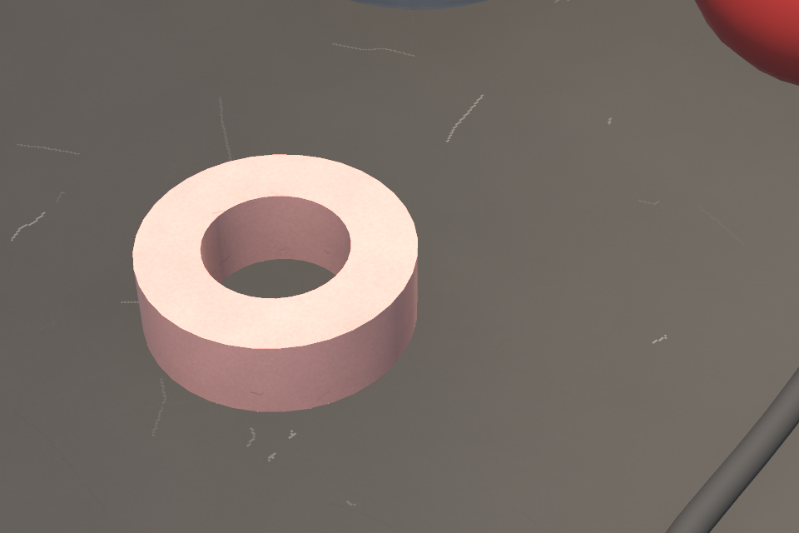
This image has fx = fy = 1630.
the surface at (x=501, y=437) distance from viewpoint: 33.3 centimetres.
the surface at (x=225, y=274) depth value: 36.6 centimetres.
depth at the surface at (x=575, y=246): 37.4 centimetres.
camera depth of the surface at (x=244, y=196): 35.8 centimetres.
